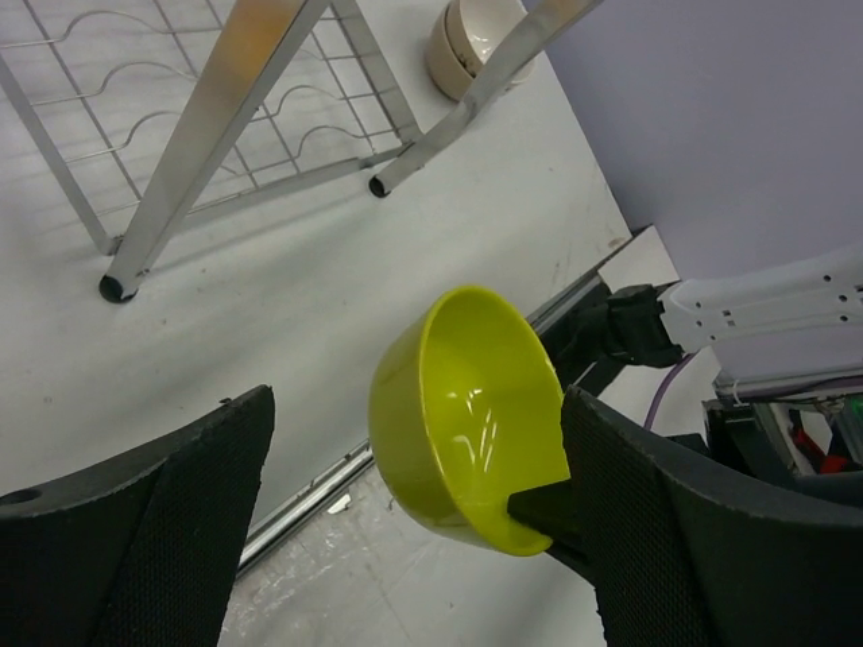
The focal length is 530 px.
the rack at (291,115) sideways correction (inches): 4 to the left
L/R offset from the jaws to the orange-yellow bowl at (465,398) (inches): 1 to the right
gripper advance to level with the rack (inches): 13
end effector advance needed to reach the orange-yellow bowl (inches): 3
